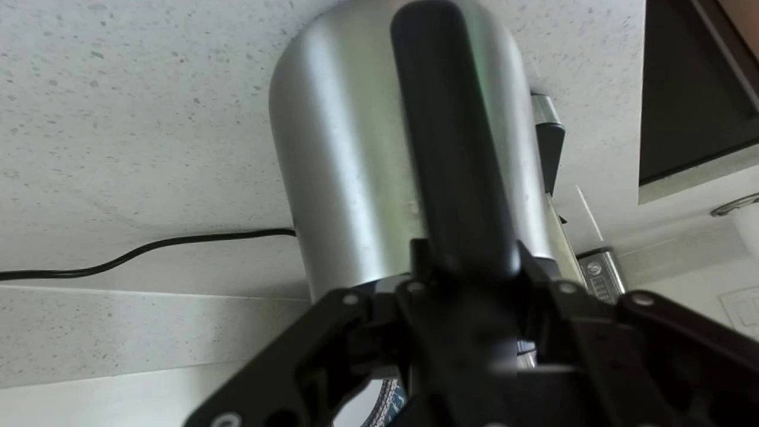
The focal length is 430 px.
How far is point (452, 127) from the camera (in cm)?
14.6
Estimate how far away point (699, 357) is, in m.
0.102
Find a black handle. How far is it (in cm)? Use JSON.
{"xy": [450, 136], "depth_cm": 14.5}
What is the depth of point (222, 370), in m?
0.660
